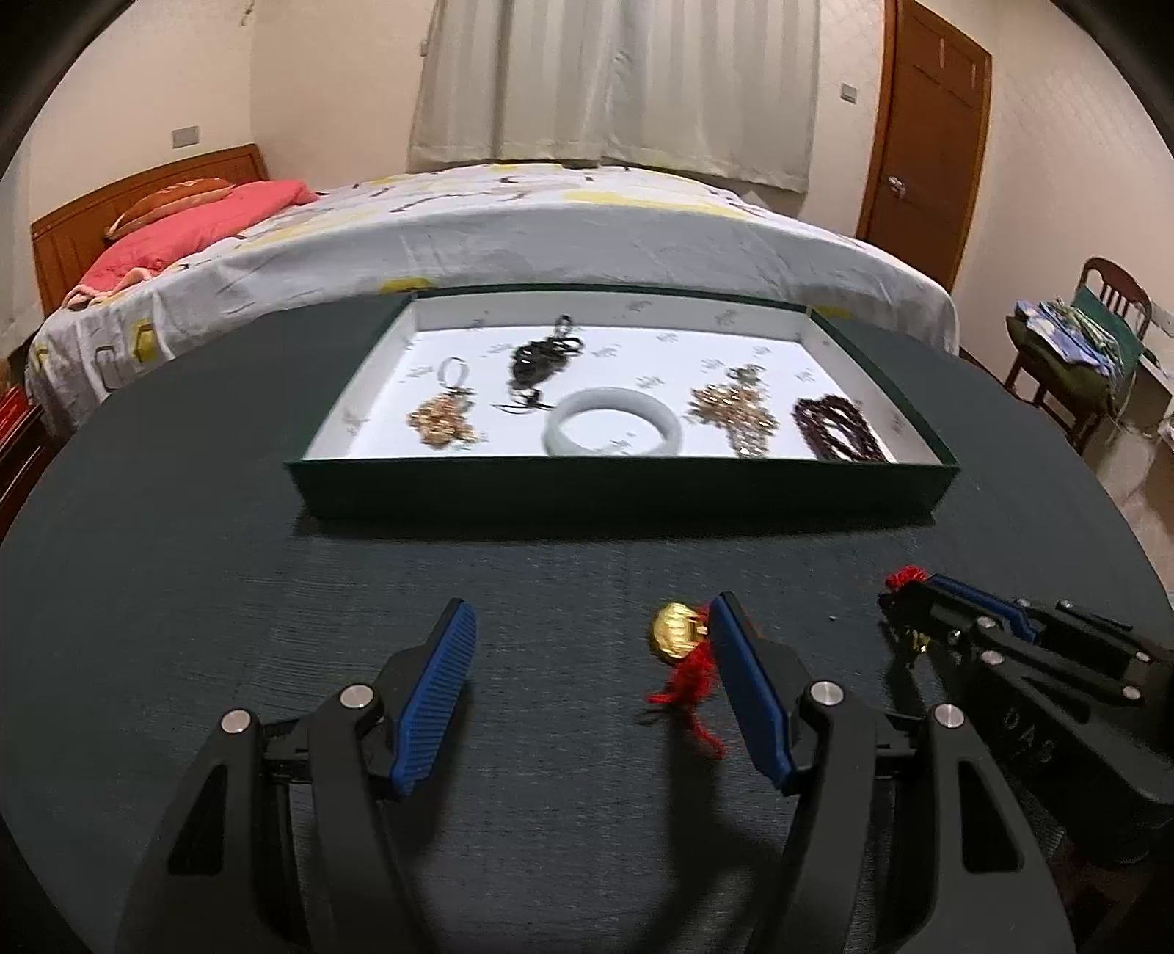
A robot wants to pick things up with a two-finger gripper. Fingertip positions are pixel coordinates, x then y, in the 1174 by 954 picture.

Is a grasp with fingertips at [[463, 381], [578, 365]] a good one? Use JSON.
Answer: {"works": false, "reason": "slips"}

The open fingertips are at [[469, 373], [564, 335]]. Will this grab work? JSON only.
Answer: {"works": false, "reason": "slips"}

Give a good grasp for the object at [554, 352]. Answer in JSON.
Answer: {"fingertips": [[487, 383], [580, 342]]}

